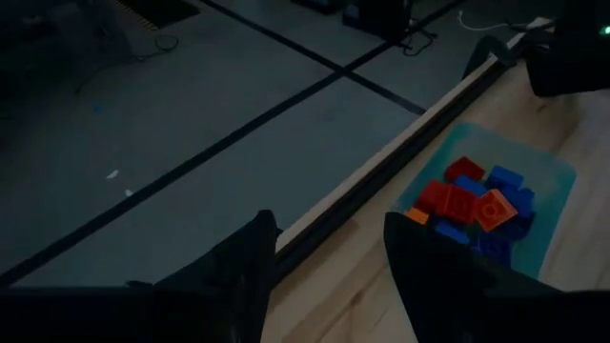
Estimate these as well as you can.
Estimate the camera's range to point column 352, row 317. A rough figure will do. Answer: Point column 352, row 317 sits about 1 ft away.
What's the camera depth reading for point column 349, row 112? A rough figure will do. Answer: Roughly 6 ft from the viewpoint.
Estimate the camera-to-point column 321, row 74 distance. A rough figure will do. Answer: 7 ft.
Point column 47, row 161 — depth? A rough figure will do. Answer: 5 ft or so.
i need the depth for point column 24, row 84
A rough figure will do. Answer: I'd estimate 7 ft.
